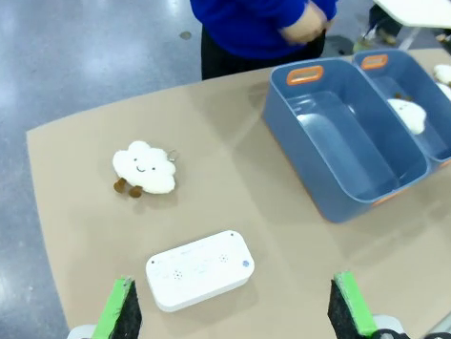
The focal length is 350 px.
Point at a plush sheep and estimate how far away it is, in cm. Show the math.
Pixel: (145, 165)
Opposite edges: (116, 170), (175, 167)
Size in pixels = sqrt((175 - 116)**2 + (170 - 167)**2) = 59 px
Physical size ~ 9.0 cm
Depth = focal length * physical size / size in pixels = 350 * 9.0 / 59 = 53.4 cm
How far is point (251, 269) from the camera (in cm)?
44.5
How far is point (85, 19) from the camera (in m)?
1.953
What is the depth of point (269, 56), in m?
0.798
